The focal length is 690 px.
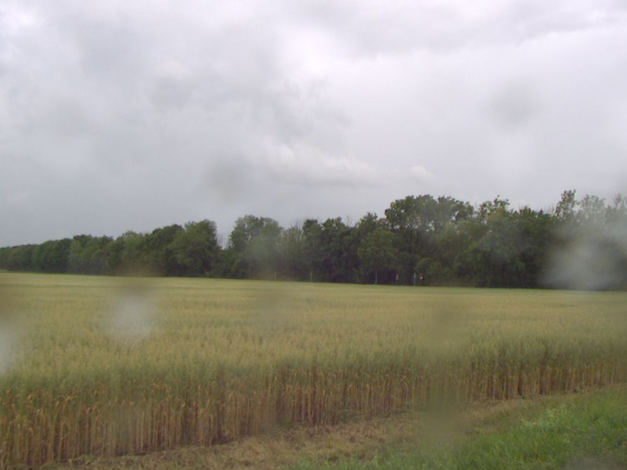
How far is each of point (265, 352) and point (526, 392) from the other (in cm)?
493

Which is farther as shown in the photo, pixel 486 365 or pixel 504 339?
pixel 504 339

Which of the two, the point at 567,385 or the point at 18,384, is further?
the point at 567,385

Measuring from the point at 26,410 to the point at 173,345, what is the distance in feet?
8.21

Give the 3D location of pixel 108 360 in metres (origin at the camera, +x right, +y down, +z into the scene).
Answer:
(-2.12, 1.24, 6.96)

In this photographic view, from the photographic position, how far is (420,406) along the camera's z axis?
9620 mm

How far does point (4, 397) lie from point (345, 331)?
609cm

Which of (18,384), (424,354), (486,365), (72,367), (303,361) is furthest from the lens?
(486,365)

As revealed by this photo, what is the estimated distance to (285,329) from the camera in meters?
11.9

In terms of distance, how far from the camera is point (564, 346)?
12.1m

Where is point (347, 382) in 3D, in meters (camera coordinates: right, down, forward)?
(0.46, 1.92, 9.17)

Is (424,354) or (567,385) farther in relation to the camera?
(567,385)

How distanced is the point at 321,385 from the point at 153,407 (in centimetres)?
239

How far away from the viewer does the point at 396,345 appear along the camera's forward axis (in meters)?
9.81

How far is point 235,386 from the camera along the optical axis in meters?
8.01

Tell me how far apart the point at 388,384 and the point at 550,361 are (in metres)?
4.01

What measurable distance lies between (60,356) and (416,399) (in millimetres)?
4927

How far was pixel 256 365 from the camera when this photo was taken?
26.0 ft

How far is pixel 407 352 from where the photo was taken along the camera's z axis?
9911mm

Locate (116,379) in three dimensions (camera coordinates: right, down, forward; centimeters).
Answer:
(-206, 145, 702)

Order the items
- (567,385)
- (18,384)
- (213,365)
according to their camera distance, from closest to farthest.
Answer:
1. (18,384)
2. (213,365)
3. (567,385)

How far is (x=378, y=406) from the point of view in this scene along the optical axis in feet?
30.3

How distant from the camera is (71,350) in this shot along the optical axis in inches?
303
